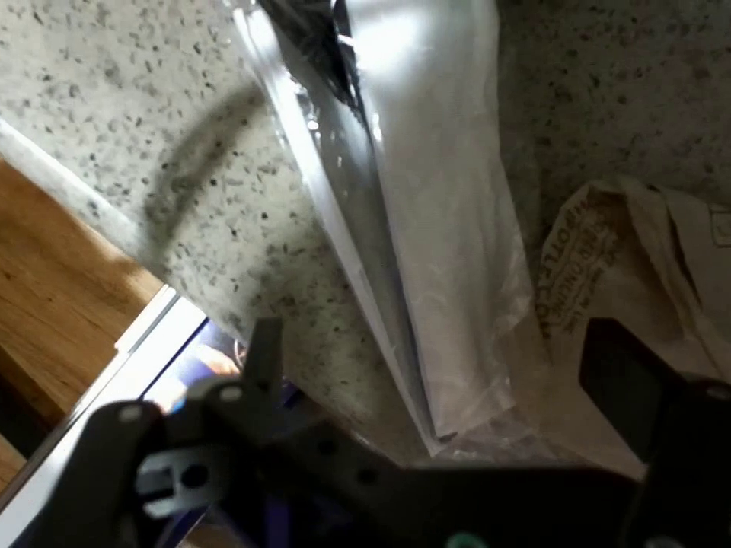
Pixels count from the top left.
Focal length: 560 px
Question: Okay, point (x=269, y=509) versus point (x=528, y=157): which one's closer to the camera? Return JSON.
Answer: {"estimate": "point (x=269, y=509)"}

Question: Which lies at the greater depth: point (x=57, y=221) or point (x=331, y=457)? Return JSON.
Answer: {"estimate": "point (x=57, y=221)"}

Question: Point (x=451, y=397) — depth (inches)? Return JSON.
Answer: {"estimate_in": 7.4}

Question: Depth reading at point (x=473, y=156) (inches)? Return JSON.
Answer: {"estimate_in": 6.7}

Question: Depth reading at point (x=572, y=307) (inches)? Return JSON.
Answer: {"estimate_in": 7.8}

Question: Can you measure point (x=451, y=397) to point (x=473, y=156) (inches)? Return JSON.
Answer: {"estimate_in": 3.1}

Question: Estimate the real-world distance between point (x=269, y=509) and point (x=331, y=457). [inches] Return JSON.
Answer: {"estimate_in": 0.7}

